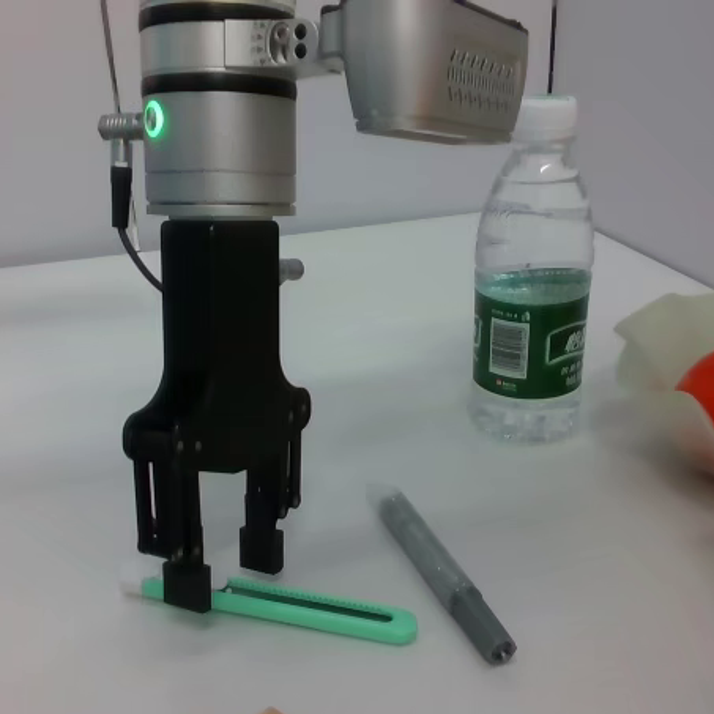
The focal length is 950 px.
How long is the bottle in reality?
180 millimeters
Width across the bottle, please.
59 millimeters
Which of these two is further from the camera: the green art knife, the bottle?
The bottle
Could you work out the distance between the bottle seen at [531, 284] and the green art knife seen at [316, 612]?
205 millimeters
